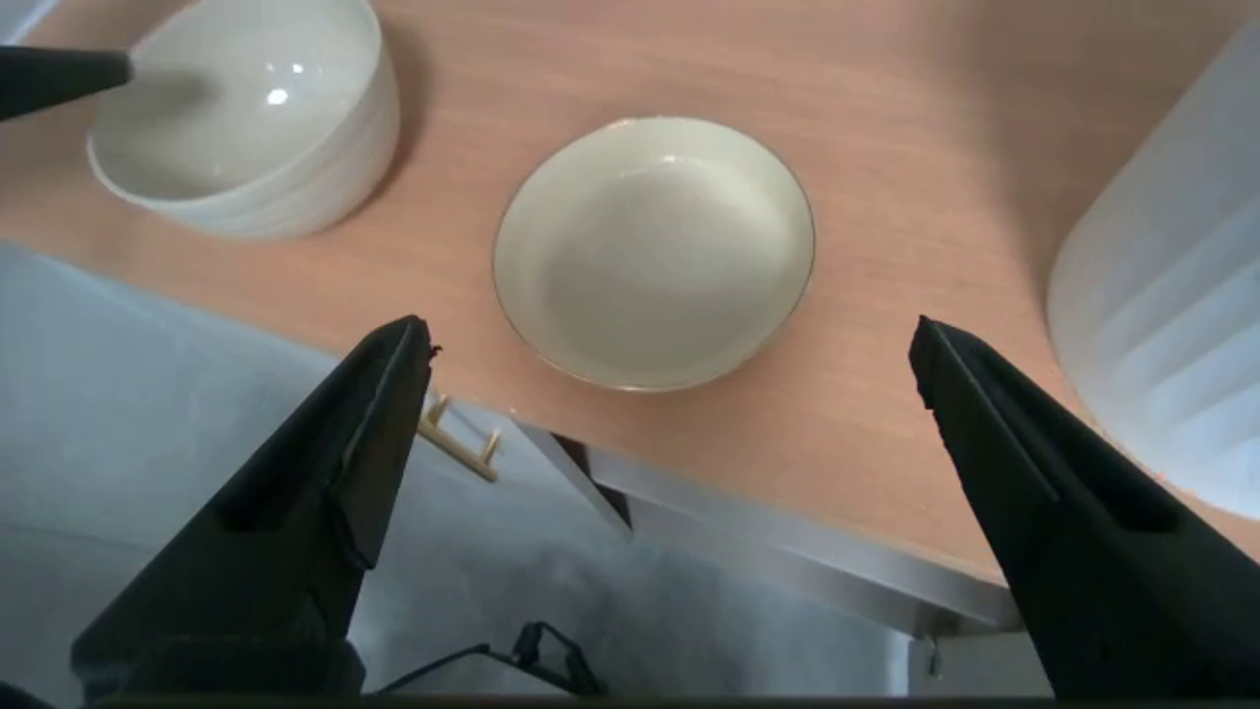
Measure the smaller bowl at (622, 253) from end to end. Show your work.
Physical size ≈ 15.5 cm
Opposite edges: (495, 253), (814, 253)
Size in the image = 814 − 495 = 319 px
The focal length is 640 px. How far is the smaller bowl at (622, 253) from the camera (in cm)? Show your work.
Depth = focal length × physical size / size in the image = 640 × 15.5 / 319 = 31.1 cm
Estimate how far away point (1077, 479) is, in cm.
8.3
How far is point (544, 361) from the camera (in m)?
0.286
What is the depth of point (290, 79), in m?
0.376
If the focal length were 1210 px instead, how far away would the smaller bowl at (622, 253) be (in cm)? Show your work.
Depth = focal length × physical size / size in the image = 1210 × 15.5 / 319 = 58.8 cm
